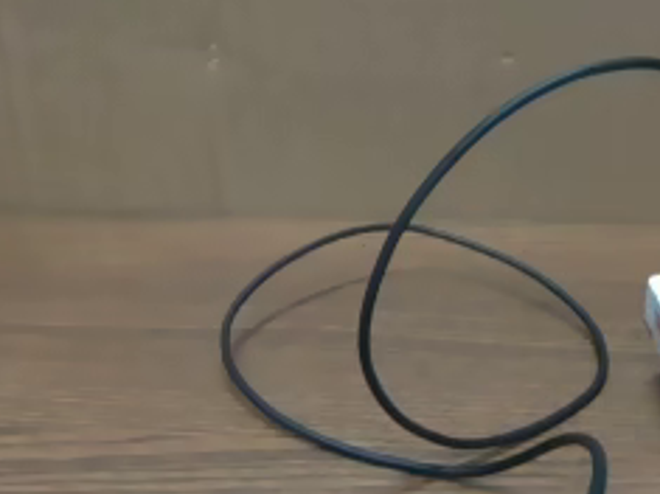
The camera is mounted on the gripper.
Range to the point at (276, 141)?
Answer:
About 62.1 centimetres
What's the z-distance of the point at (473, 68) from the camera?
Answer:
About 58.1 centimetres
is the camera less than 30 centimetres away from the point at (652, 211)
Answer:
No
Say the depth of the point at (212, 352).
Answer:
About 48.1 centimetres
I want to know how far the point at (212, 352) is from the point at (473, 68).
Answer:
About 24.9 centimetres
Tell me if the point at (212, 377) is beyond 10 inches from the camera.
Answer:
Yes
